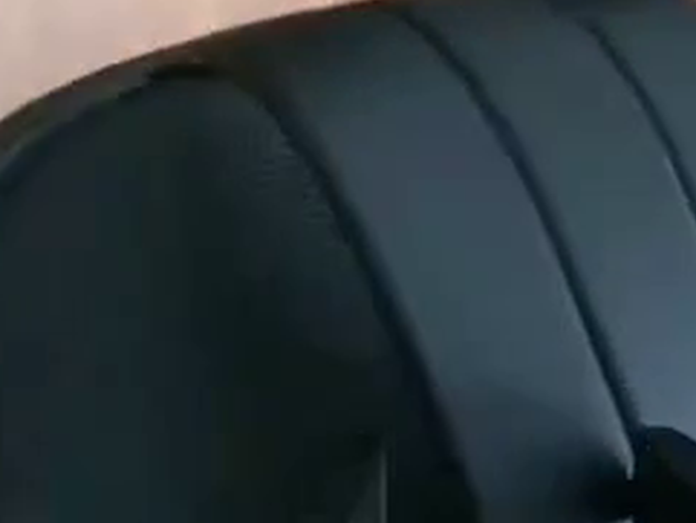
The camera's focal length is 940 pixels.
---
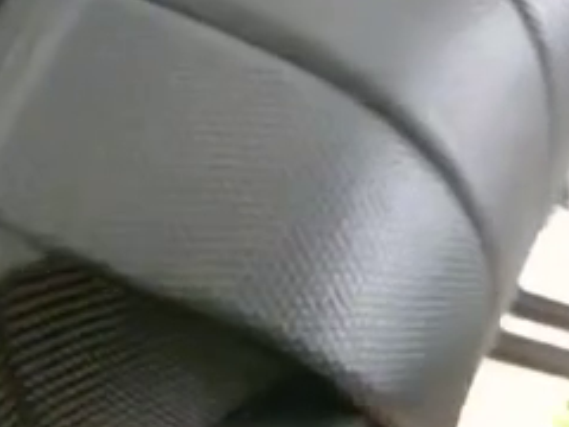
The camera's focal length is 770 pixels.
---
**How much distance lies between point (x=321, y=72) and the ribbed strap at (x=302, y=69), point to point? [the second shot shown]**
~0.002 metres

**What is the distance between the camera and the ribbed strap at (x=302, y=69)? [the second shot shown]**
Around 0.077 metres.

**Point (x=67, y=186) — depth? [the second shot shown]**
Close to 0.072 metres.

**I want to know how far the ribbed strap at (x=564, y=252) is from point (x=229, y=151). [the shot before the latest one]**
I'd say 0.039 metres.

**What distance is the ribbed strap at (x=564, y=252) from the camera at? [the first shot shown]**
About 0.108 metres.

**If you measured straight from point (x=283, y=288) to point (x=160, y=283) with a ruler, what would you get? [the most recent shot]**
Looks like 0.010 metres.

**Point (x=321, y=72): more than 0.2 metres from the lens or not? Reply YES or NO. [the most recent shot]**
NO

